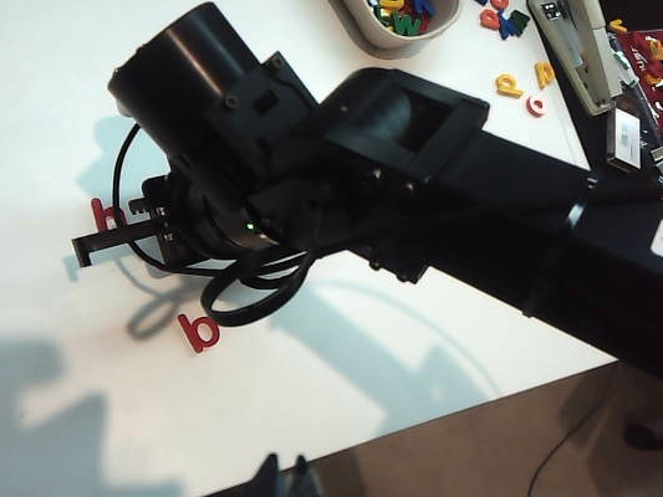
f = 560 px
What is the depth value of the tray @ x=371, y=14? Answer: Approximately 52.1 cm.
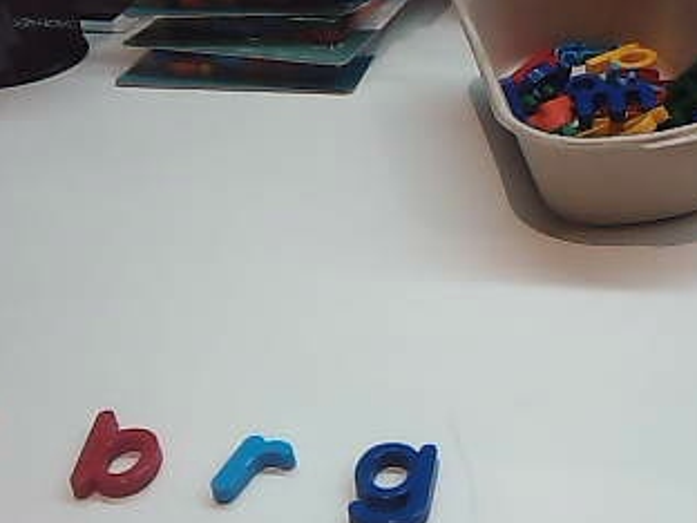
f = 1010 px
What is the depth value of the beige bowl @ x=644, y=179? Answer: Approximately 36.7 cm.
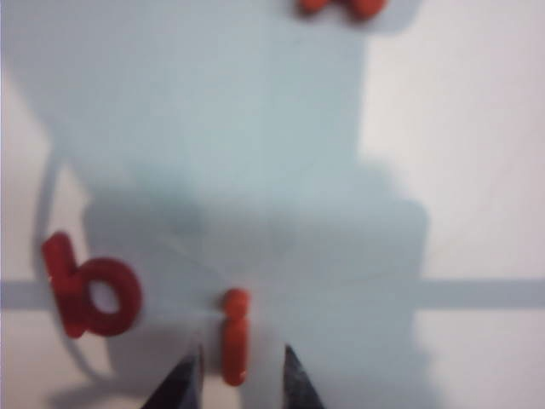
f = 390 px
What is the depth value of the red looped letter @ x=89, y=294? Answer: Approximately 11.6 cm.
